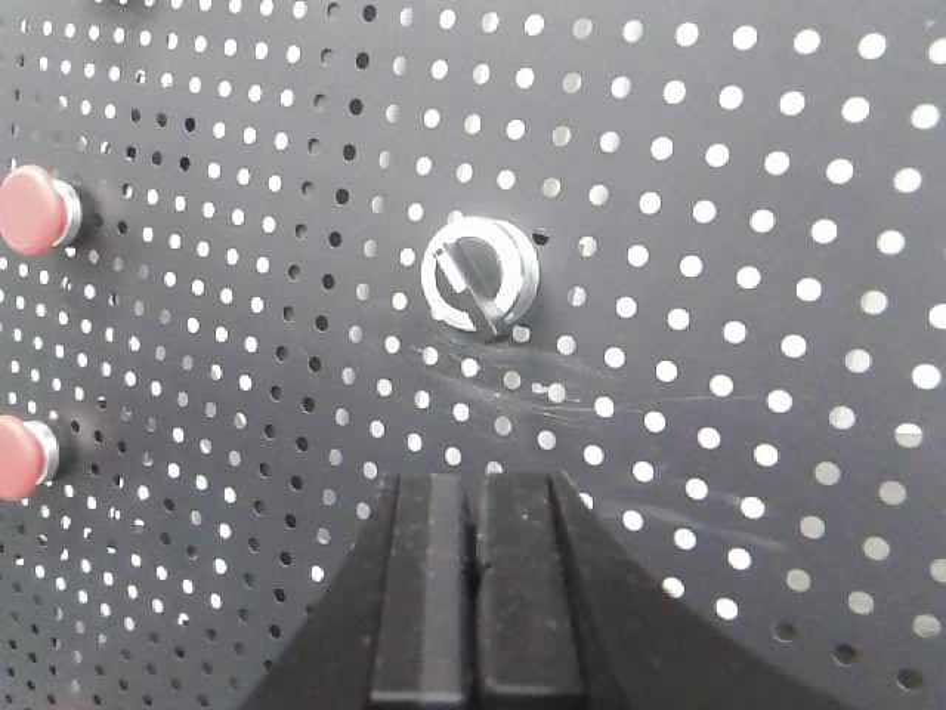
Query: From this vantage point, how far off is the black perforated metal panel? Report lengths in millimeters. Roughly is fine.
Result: 221 mm
